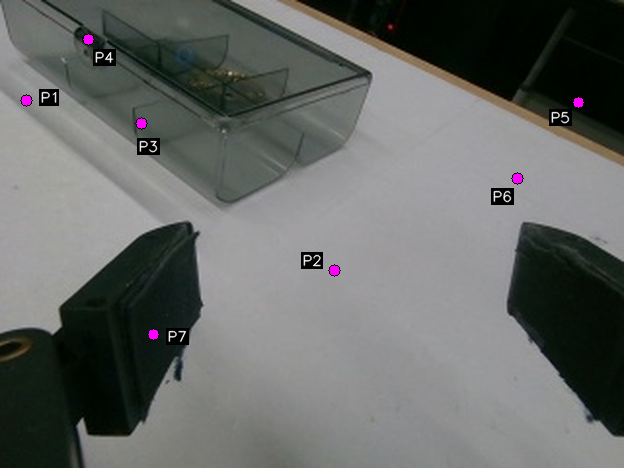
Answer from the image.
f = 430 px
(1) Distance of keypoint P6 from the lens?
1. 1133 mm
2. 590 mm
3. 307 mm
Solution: 3
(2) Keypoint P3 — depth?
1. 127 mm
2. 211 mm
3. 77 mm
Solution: 2
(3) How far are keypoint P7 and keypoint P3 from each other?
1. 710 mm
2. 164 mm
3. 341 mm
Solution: 2
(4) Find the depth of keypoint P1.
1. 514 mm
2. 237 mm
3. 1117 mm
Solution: 2
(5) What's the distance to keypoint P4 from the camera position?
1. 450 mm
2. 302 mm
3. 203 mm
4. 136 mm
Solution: 3
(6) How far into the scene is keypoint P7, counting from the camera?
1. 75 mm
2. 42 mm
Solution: 1
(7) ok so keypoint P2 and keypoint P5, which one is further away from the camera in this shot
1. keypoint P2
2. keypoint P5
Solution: 2
